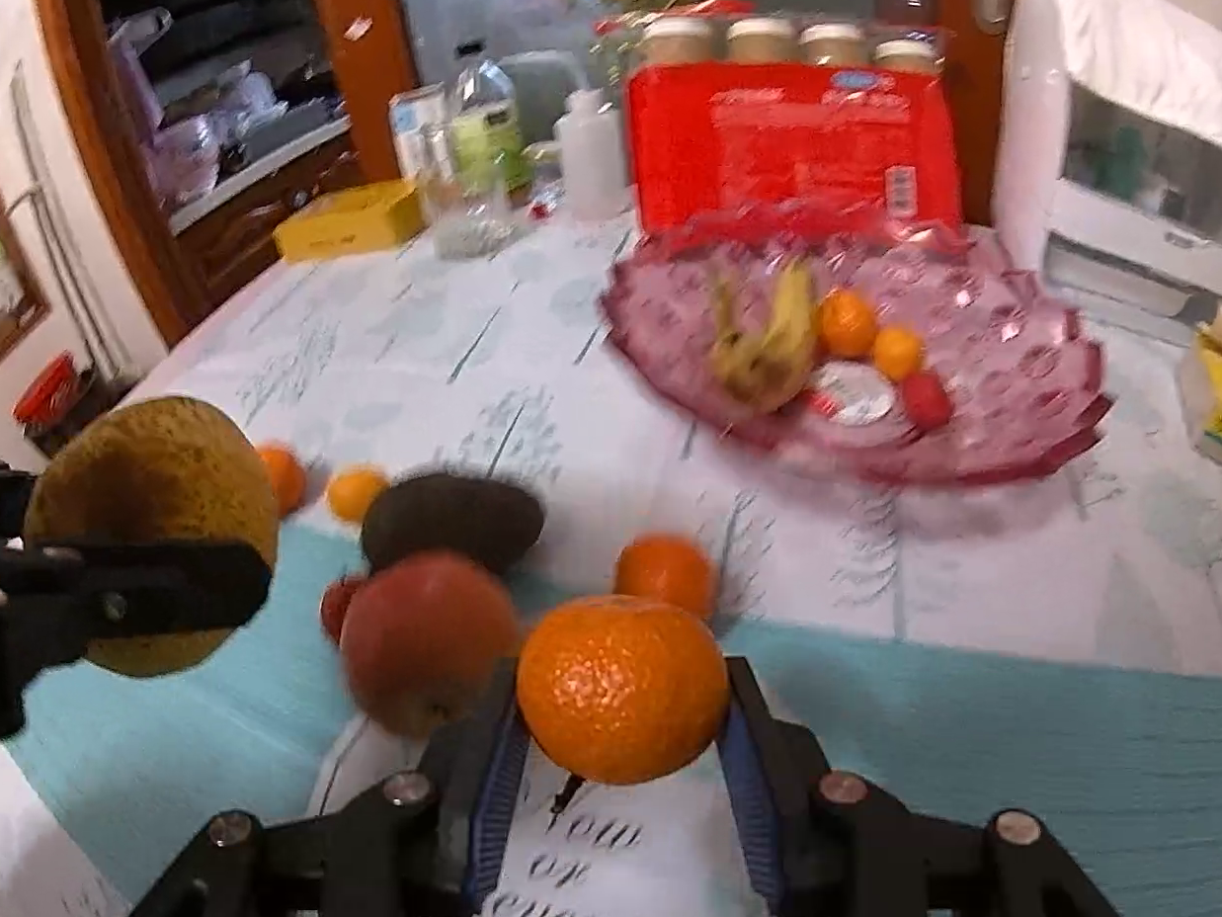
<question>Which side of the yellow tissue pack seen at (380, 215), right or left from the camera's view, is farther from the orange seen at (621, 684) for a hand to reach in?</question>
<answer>left</answer>
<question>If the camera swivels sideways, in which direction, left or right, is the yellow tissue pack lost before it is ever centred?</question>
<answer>right</answer>
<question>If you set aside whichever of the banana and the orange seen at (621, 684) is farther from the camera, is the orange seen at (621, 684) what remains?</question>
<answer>yes</answer>
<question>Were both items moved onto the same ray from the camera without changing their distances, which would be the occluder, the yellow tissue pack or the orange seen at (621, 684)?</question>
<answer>the orange</answer>
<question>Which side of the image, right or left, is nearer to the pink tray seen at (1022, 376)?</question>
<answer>right</answer>
